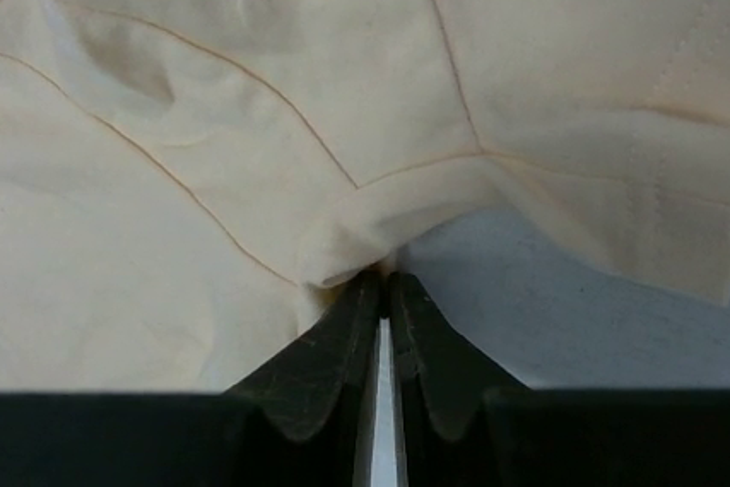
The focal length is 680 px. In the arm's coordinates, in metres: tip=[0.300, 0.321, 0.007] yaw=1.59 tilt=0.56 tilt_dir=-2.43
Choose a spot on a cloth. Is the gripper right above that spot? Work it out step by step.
Cloth: pixel (194, 43)
Going straight down, the gripper lands at: (373, 274)
Gap right in the picture ≈ -0.041 m
Gap up in the picture ≈ 0.048 m
Picture right, in the arm's axes = (cos(yaw), sin(yaw)) = (cos(1.59), sin(1.59)) = (-0.019, 1.000)
Picture up, in the arm's axes = (-sin(yaw), cos(yaw)) = (-1.000, -0.019)
Move = gap right × picture right + gap up × picture up = -0.041 × (-0.019, 1.000) + 0.048 × (-1.000, -0.019) = (-0.047, -0.042) m
Target = tip + move = (0.300, 0.321) + (-0.047, -0.042) = (0.253, 0.279) m
Distance to move = √((-0.047)² + (-0.042)²) = 0.063 m
Lined up (within 0.02 m)? 0.063 ≥ 0.02, so no
